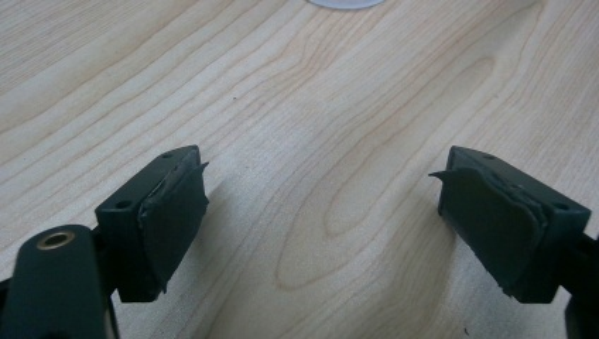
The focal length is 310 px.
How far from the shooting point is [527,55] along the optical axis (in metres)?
0.130

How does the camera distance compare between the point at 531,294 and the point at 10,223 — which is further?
the point at 10,223

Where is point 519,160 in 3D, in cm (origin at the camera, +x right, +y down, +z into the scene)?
(7.9, -0.3, 10.9)

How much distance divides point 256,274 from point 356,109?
0.070 meters

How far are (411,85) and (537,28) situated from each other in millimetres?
70

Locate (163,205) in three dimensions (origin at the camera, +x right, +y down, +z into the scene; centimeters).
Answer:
(-3.0, 0.8, 6.8)

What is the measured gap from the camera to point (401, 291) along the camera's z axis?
0.091 meters

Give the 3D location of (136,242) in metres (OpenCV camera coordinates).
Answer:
(-0.033, 0.015, 0.062)

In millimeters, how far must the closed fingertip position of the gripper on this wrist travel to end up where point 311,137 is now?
15

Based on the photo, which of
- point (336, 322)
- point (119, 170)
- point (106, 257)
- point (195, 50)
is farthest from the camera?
point (195, 50)

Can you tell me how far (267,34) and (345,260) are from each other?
10.0cm

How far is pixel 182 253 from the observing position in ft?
0.255

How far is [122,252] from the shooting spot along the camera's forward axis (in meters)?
0.062

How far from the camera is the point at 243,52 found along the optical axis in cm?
13.0

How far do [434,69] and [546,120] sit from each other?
0.151 ft

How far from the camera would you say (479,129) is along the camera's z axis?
115 mm

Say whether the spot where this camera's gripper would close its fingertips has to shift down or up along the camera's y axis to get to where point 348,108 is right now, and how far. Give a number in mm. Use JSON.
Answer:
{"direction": "up", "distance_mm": 26}

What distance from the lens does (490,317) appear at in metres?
0.088

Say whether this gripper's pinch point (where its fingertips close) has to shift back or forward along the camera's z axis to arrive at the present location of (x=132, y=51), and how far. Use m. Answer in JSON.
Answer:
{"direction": "forward", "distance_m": 0.019}

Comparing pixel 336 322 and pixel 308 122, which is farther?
pixel 308 122

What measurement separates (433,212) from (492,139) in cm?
3.9

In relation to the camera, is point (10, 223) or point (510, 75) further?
point (510, 75)

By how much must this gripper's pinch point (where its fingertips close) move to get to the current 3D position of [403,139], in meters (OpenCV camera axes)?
(0.028, -0.013, 0.001)

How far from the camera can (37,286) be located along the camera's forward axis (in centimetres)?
5.0

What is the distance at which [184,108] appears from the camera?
118 mm

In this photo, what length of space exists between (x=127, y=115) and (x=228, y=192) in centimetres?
5.2

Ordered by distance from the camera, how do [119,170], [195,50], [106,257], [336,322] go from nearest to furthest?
[106,257]
[336,322]
[119,170]
[195,50]
